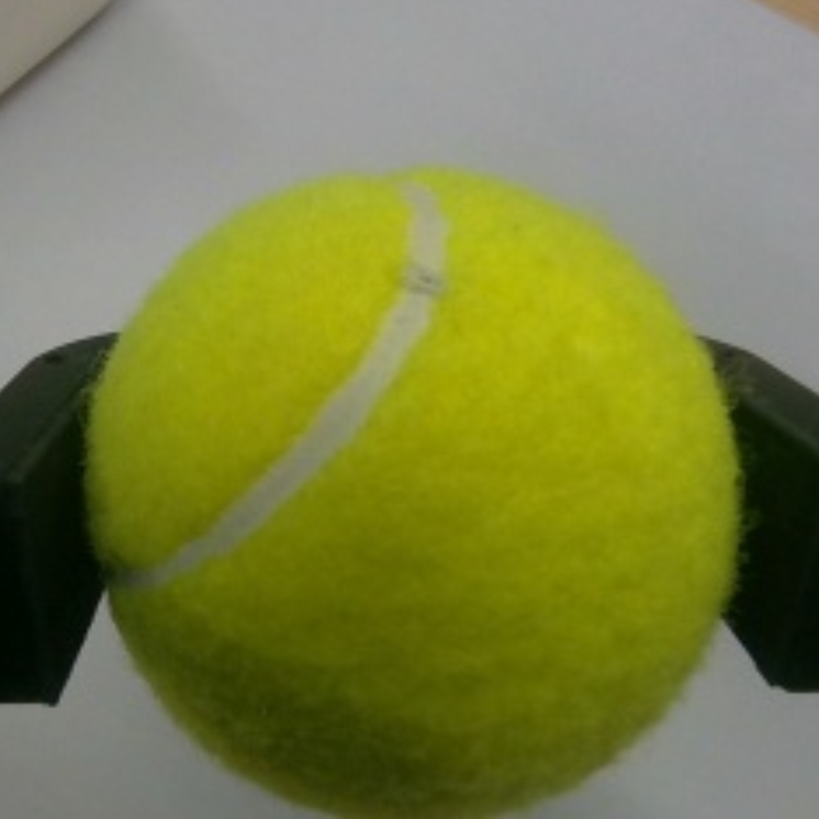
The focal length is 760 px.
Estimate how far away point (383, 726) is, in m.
0.06
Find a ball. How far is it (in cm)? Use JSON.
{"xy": [411, 467], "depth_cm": 6.2}
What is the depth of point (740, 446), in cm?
8.6
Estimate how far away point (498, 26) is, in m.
0.28
